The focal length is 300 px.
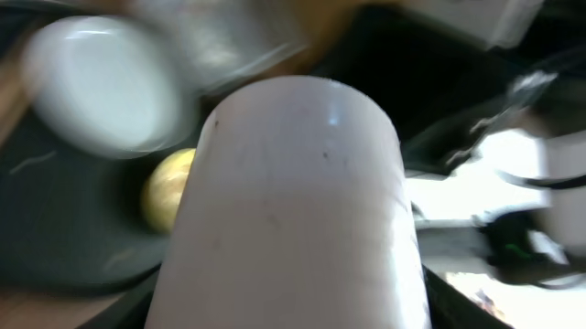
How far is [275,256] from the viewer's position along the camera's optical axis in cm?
5.5

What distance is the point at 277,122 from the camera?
73 millimetres

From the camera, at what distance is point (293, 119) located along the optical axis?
73 mm

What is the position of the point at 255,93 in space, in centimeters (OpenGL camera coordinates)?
(-1.0, 1.9, -8.0)

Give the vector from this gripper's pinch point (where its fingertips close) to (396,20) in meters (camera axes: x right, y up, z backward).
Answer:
(0.055, 0.110, -0.059)

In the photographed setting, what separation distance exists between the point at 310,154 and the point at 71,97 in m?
0.398

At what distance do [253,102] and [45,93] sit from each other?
37.1cm

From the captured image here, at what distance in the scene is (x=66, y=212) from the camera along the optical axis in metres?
0.321

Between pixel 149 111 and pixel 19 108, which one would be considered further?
pixel 149 111

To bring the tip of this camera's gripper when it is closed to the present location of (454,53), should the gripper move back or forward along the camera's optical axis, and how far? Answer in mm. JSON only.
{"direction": "forward", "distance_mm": 45}

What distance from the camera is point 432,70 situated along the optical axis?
14.5 centimetres

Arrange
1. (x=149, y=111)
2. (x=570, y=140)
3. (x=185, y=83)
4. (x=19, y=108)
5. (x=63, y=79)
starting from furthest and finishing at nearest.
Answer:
(x=185, y=83)
(x=149, y=111)
(x=63, y=79)
(x=19, y=108)
(x=570, y=140)

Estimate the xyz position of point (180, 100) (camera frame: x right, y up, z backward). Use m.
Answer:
(-0.184, 0.106, -0.485)

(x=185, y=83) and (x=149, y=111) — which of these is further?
(x=185, y=83)

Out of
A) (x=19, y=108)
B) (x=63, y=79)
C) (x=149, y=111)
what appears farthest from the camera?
(x=149, y=111)

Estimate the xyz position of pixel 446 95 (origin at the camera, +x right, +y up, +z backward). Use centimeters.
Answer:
(7.2, 3.3, -13.9)

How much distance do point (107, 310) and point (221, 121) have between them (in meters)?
0.051

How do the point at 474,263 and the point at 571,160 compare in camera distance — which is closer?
the point at 571,160

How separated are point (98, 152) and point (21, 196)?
0.091 meters

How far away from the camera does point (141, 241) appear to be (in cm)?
37.9

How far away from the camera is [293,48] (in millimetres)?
766

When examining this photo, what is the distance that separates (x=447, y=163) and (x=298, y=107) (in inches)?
4.96

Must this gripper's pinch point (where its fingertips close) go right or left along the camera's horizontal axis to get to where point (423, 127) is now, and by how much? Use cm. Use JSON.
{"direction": "right", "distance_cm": 6.4}

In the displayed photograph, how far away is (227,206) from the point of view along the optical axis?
0.064 m

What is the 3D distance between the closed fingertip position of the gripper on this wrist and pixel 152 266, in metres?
0.354

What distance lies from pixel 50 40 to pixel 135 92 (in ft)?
0.361

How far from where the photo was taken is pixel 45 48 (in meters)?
0.333
